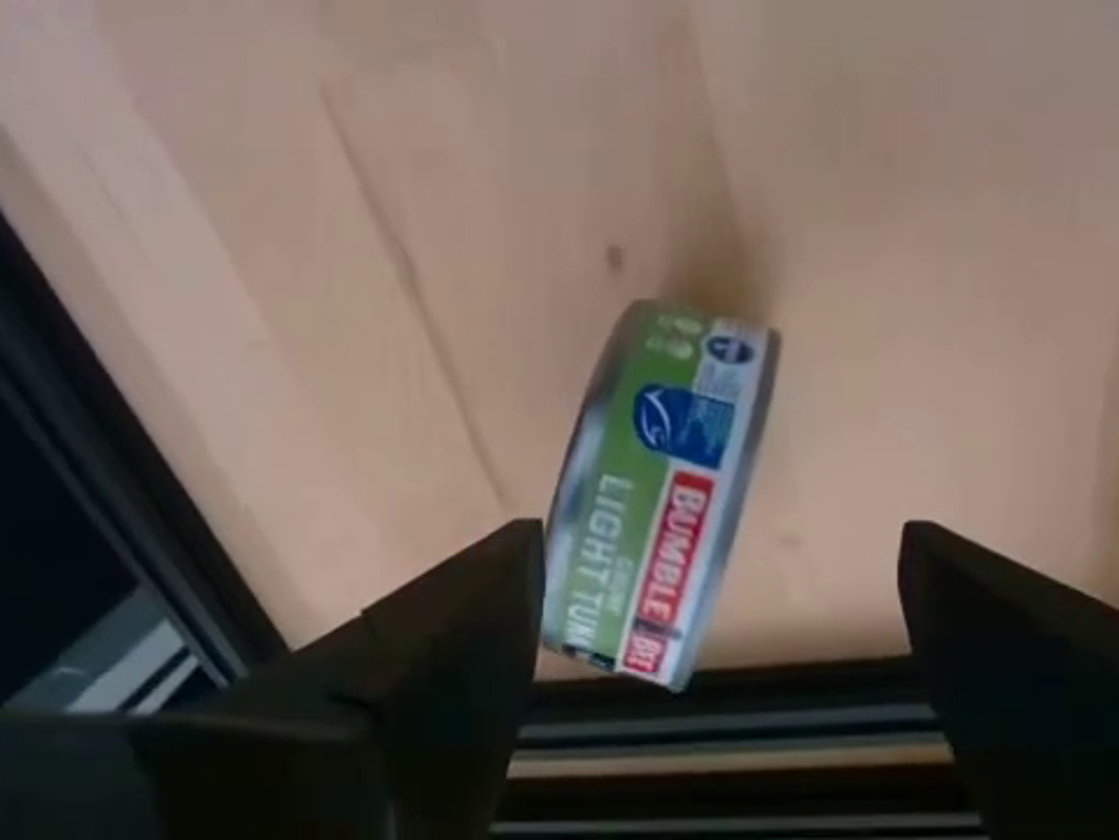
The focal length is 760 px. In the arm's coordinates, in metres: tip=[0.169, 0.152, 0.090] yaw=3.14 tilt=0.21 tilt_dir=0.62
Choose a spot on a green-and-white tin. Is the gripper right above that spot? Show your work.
Green-and-white tin: pixel (658, 467)
Going straight down, the gripper lands at: (752, 426)
Gap right in the picture ≈ -0.017 m
Gap up in the picture ≈ -0.006 m
Picture right, in the arm's axes = (cos(yaw), sin(yaw)) = (cos(3.14), sin(3.14)) = (-1.000, 0.002)
Picture up, in the arm's axes = (-sin(yaw), cos(yaw)) = (-0.002, -1.000)
Move = gap right × picture right + gap up × picture up = -0.017 × (-1.000, 0.002) + (-0.006) × (-0.002, -1.000) = (0.017, 0.006) m
Goal = tip + move = (0.169, 0.152) + (0.017, 0.006) = (0.186, 0.158) m
Length of the move = √(0.017² + 0.006²) = 0.018 m
Lined up (within 0.02 m)? 0.018 < 0.02, so yes
